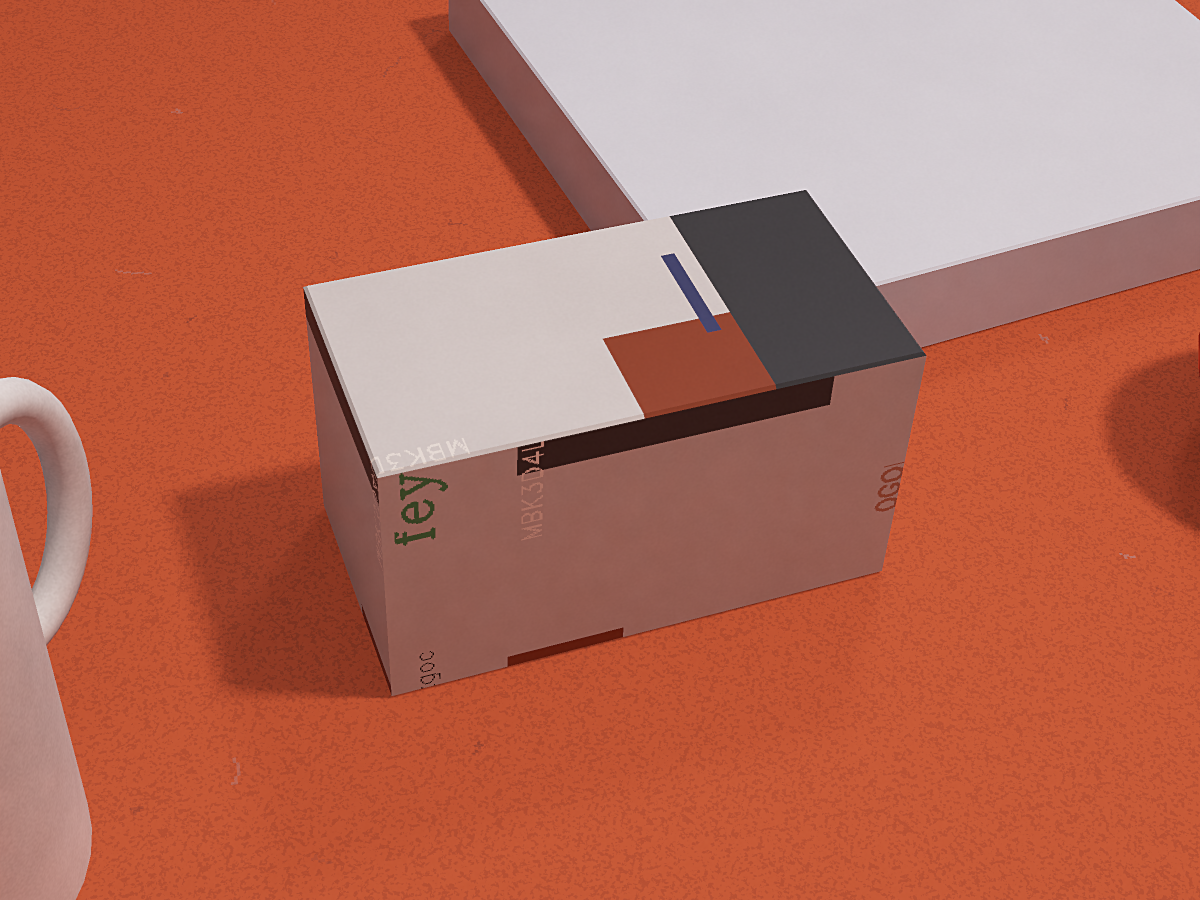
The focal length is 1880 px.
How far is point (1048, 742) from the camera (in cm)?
45.4
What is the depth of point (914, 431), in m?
0.532
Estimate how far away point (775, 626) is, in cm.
47.8
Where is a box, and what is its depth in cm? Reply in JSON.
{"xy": [606, 432], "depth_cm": 41.9}
